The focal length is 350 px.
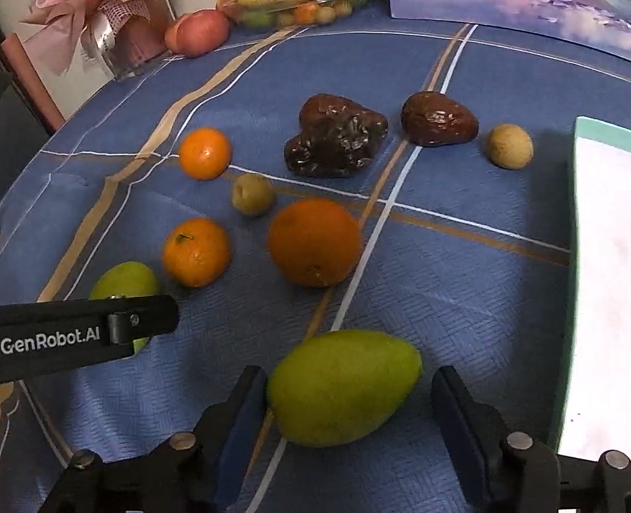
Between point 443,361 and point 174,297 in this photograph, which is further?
point 174,297

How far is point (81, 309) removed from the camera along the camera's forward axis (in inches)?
4.03

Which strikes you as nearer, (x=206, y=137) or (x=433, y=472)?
(x=433, y=472)

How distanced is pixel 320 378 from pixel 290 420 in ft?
0.056

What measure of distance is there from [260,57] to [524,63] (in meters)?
0.263

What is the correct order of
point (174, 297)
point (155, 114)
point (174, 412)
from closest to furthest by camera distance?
1. point (174, 412)
2. point (174, 297)
3. point (155, 114)

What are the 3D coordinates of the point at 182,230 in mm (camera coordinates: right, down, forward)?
(-67, -14, 168)

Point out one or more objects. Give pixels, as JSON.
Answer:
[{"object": "white tray", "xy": [581, 257]}]

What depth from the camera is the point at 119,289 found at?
0.495 feet

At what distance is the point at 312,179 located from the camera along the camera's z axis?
0.656 feet

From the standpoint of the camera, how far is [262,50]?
0.351 metres

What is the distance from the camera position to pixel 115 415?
0.146m

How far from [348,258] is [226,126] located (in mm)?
182

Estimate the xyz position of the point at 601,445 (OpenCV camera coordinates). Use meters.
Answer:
(0.104, 0.068, 0.083)

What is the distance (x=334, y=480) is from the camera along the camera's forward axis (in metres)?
0.109

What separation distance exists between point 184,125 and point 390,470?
30.1cm

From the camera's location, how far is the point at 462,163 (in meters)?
0.179

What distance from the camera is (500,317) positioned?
0.416 ft
